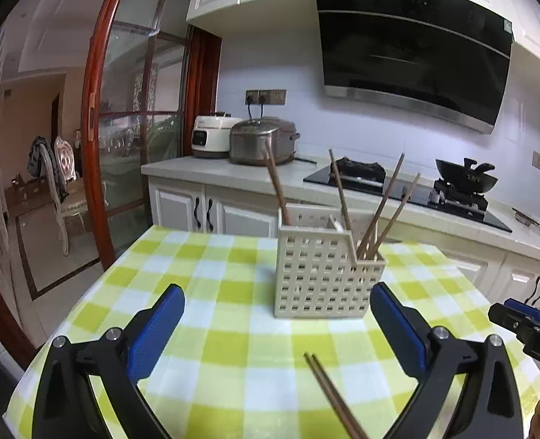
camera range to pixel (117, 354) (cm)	5.6
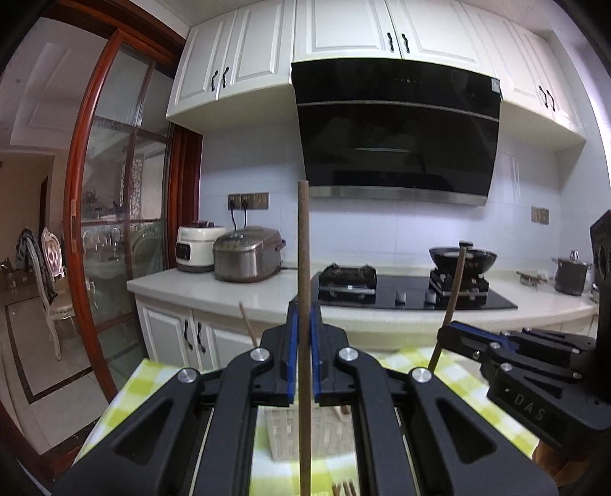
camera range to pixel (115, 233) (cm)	90.9
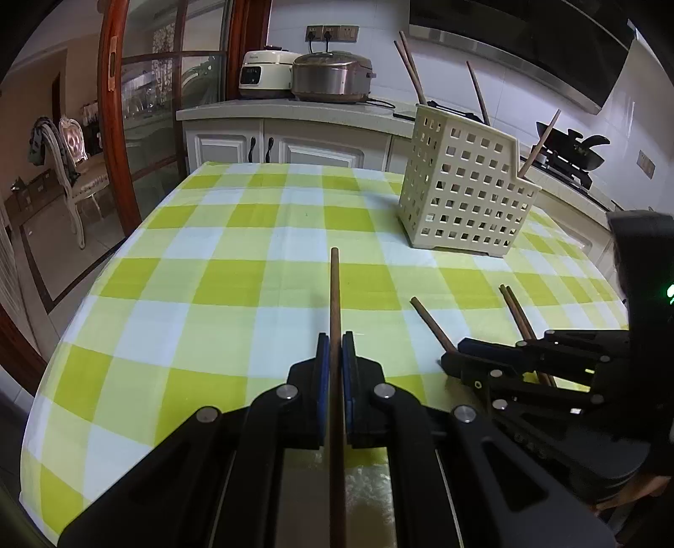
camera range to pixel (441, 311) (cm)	20.8
